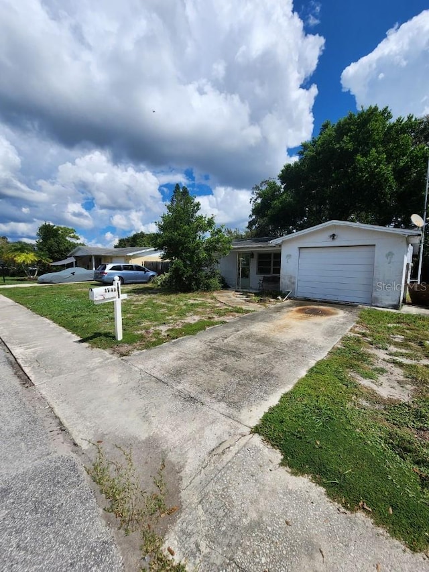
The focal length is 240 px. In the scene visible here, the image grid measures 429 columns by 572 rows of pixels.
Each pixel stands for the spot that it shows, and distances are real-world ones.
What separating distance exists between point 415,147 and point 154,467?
799 inches

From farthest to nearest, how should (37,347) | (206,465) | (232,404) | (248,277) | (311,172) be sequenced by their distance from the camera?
(311,172)
(248,277)
(37,347)
(232,404)
(206,465)

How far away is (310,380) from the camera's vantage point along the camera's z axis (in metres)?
3.44

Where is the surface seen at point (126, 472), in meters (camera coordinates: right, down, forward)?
(-0.72, 1.52, 1.98)

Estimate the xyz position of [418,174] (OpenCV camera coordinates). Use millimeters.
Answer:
(11816, -6441, 14055)

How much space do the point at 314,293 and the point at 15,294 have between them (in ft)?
47.0

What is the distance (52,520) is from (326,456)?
2117 millimetres

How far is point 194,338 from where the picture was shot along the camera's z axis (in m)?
5.28

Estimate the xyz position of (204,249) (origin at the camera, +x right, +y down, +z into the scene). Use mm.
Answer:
(-491, -1830, 12273)

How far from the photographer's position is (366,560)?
1.40 metres

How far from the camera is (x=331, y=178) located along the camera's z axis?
647 inches

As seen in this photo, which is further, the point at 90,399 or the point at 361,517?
the point at 90,399

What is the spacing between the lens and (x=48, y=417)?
8.87 feet

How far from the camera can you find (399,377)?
3.57 m

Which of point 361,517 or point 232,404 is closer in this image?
point 361,517

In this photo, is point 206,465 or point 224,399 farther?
point 224,399

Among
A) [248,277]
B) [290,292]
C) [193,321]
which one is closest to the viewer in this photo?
[193,321]

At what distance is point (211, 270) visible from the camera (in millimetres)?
13250

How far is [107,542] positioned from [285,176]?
2110 centimetres

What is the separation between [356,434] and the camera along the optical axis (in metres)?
2.38

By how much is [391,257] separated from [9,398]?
34.2ft

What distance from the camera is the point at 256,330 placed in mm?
5895

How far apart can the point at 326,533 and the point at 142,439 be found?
162cm
